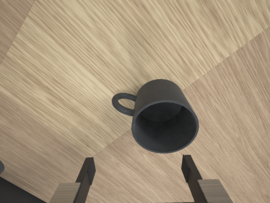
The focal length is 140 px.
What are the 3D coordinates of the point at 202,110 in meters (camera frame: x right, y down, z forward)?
(0.126, 0.018, 0.261)

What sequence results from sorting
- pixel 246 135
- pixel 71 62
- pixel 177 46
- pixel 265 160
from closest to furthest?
1. pixel 177 46
2. pixel 71 62
3. pixel 246 135
4. pixel 265 160

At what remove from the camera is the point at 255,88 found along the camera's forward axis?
234 millimetres

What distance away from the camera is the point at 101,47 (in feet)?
0.724

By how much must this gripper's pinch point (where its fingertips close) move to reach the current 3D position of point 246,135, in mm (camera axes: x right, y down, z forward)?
(221, 9, 144)

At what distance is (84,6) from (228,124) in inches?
12.57

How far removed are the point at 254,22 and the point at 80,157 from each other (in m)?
0.418

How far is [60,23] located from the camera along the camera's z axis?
20.9 cm

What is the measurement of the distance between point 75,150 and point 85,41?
249 millimetres

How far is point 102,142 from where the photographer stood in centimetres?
31.4

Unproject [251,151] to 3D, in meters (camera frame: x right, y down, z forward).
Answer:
(0.250, 0.107, 0.297)

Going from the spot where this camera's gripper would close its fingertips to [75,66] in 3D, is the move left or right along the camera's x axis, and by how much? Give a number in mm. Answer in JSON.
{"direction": "left", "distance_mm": 105}

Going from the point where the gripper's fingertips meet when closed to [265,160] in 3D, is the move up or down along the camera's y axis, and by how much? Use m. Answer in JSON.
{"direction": "down", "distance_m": 0.072}

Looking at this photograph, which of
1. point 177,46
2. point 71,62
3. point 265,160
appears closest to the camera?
point 177,46

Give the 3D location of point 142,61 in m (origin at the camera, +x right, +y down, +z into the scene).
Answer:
(0.012, -0.065, 0.226)

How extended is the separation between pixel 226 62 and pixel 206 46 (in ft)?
0.141

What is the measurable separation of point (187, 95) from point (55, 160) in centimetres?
35.3

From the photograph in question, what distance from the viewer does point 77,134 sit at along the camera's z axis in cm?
30.8

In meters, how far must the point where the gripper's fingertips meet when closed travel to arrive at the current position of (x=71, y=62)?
0.195

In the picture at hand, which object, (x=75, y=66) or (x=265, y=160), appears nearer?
(x=75, y=66)

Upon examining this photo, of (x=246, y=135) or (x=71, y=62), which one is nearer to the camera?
(x=71, y=62)

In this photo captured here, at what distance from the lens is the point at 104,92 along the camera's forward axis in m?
0.256

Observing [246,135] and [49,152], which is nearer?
[246,135]

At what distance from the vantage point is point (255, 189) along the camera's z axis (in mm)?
352

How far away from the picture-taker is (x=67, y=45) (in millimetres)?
223

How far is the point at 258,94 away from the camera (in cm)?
23.9

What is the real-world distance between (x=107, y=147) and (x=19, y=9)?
28.7cm
